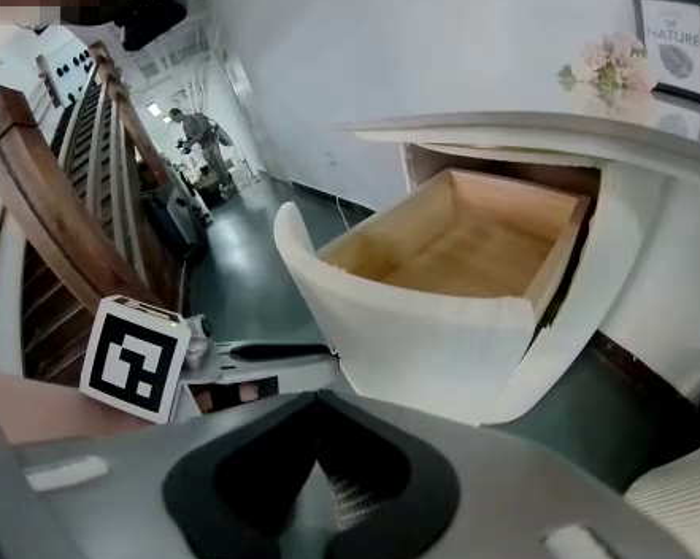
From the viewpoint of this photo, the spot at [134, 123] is 1541mm away.
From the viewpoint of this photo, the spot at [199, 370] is 146mm away.
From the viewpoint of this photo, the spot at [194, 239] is 1879mm away.
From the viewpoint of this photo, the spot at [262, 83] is 1779mm away.
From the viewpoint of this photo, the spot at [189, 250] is 1778mm away.
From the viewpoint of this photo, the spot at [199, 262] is 1915mm away.
